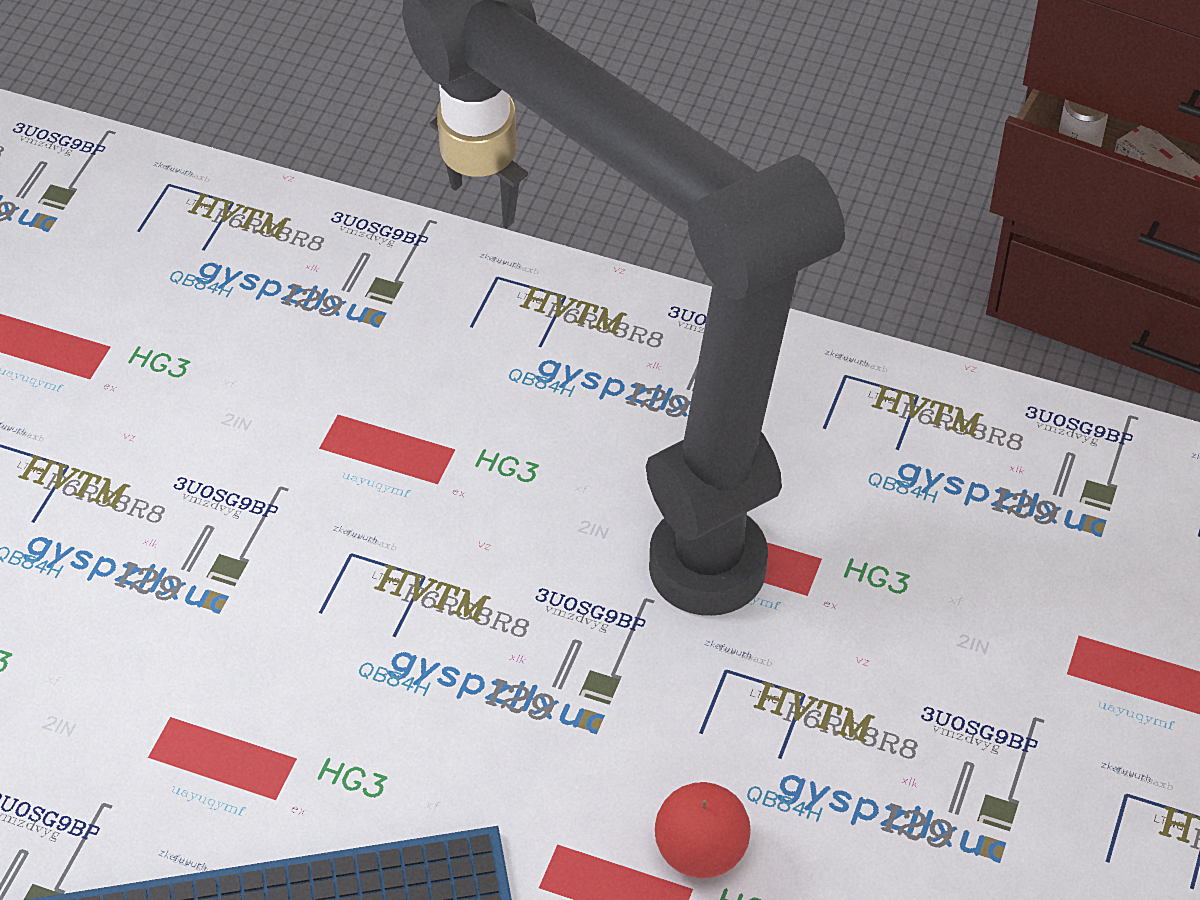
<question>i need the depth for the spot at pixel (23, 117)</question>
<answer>8.9 feet</answer>
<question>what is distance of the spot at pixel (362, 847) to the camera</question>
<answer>7.1 feet</answer>
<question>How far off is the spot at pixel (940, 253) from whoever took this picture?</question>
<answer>11.8 feet</answer>
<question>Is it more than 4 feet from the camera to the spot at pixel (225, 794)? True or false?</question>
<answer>true</answer>
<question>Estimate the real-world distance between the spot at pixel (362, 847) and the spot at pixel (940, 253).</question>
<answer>5.5 feet</answer>
